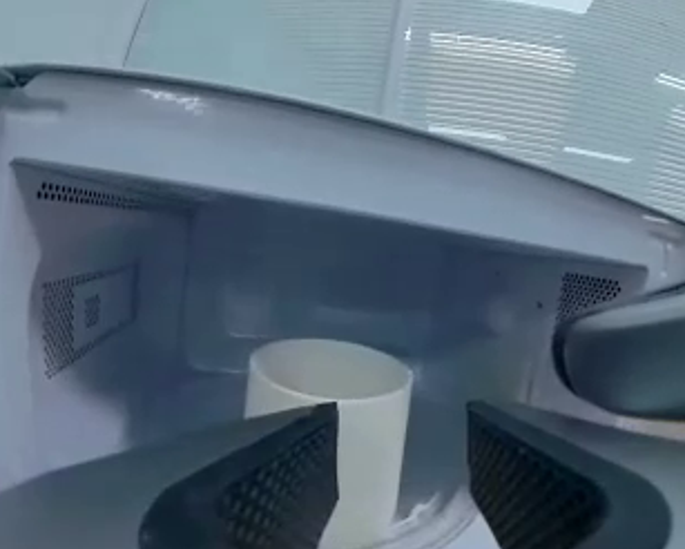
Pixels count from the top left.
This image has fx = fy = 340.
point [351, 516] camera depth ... 150 millimeters.
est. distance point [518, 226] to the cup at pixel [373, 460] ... 125 millimeters.
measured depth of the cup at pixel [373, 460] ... 152 millimeters.
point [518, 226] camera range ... 119 millimeters.
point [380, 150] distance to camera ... 105 millimeters.
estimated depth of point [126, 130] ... 94 millimeters.
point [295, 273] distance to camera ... 387 millimeters.
